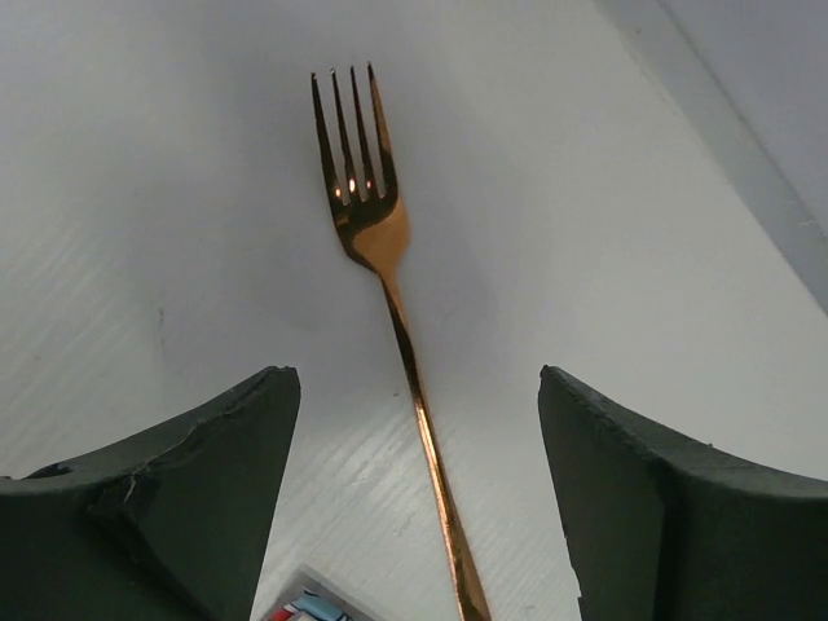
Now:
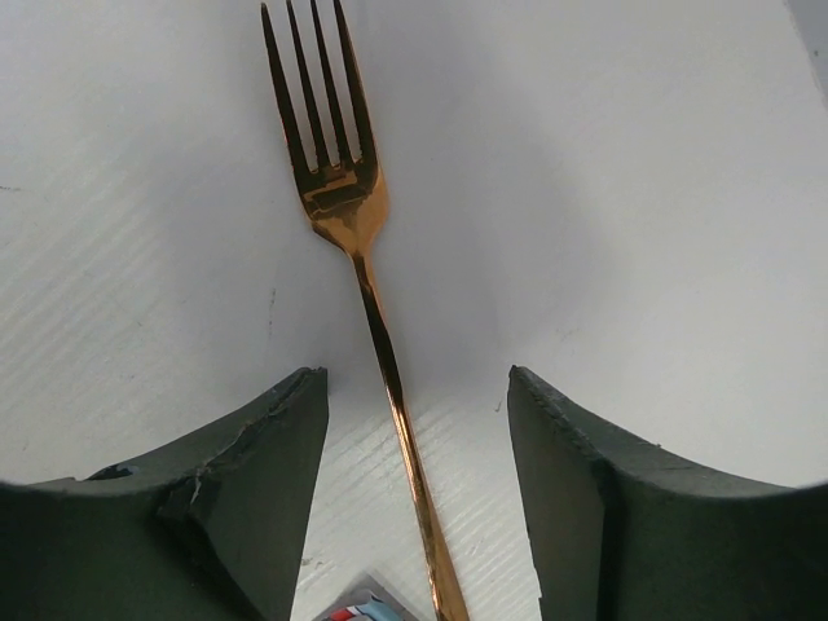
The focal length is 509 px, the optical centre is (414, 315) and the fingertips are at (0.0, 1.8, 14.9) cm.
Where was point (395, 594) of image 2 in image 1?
[334, 589]
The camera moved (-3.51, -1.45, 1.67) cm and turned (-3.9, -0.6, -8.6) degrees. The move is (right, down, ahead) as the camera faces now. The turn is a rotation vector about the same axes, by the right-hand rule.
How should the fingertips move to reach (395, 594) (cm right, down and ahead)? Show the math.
In image 1: (334, 589)
Lens distortion: small
Corrected for the turn = (334, 589) rotated by (3.9, 0.6, 8.6) degrees = (306, 532)
Parallax in x = 306 − 395 = -89 px
Pixels from centre = 306 − 414 = -108 px
Depth = (focal length × move right − pixels from centre × move ahead) ÷ parallax = (509 × (-3.51) − (-108) × 1.67) ÷ (-89) = (-1786.59 − (-180.36)) ÷ (-89) = -1606.23 ÷ (-89) = 18.0 cm
Right of the camera = (x − centre x) × depth ÷ focal length = (395 − 414) × 18.0 ÷ 509 = -0.7 cm
Down from the camera = (y − centre y) × depth ÷ focal length = (594 − 315) × 18.0 ÷ 509 = 9.9 cm
From the fingertips = (right, down, depth) − fingertips = (-0.7, 9.9, 18.0) − (0.0, 1.8, 14.9) = (-0.7, 8.1, 3.1) cm
Is that point where the fingertips would close? no
